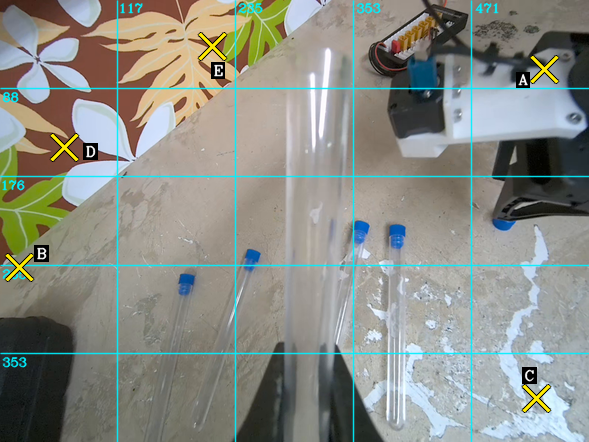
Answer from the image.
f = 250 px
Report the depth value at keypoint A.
130 mm
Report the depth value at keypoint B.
392 mm
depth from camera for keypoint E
444 mm
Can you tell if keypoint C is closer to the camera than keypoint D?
Yes
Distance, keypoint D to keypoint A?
548 mm
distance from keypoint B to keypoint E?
447 mm
